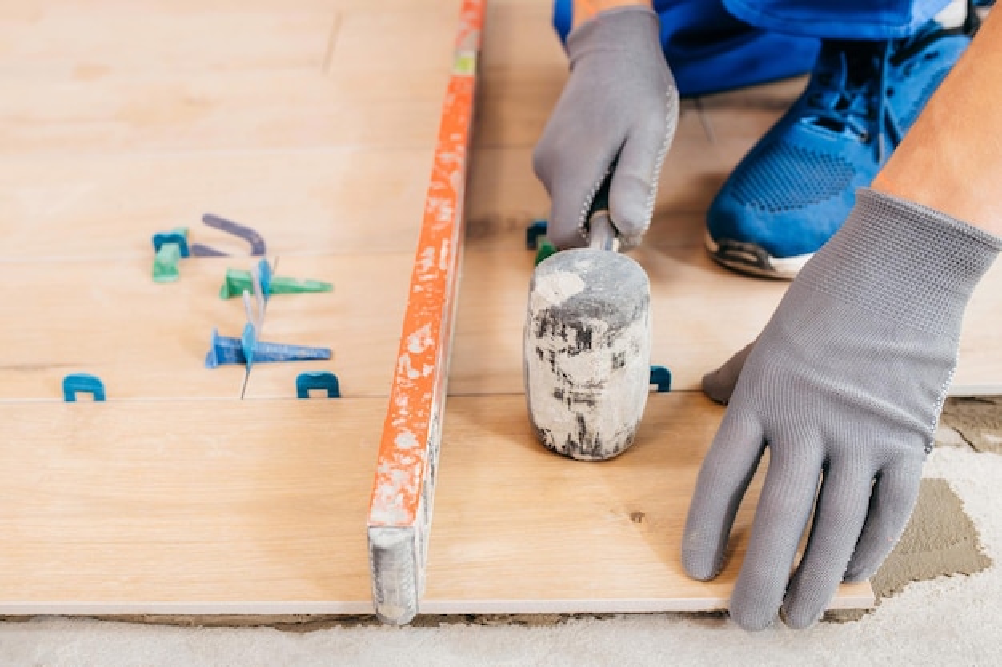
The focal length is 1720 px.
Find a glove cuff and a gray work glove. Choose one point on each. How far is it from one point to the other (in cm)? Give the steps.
Glove cuff: at (903, 263), depth ~ 89.5 cm
Gray work glove: at (610, 125), depth ~ 106.3 cm
Gap across the image ~ 16.9 cm
Depth gap = 106.3 - 89.5 = 16.8 cm
Straight-line distance = sqrt(gap across the image**2 + depth gap**2) = sqrt(16.9**2 + 16.8**2) = 23.8 cm
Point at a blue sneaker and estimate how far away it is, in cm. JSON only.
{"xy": [828, 147], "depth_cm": 114.6}
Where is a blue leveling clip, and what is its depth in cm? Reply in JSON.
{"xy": [258, 351], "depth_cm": 104.1}
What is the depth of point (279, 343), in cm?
106.1
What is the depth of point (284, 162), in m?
1.248
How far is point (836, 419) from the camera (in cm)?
88.6
